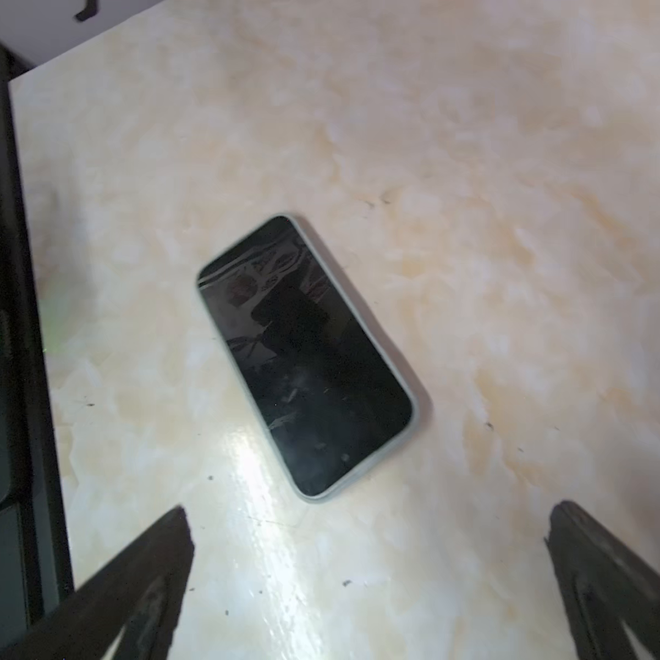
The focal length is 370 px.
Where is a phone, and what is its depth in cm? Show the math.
Position in the image: (328, 390)
Edge pixels: (226, 251), (371, 466)
Apparent size = √((371 − 226)² + (466 − 251)²) = 259 px
True size ≈ 14.8 cm
Depth = focal length × true size ÷ apparent size = 370 × 14.8 ÷ 259 = 21.1 cm
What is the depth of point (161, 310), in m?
0.24
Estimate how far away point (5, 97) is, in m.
0.33
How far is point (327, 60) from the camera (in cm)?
28.4
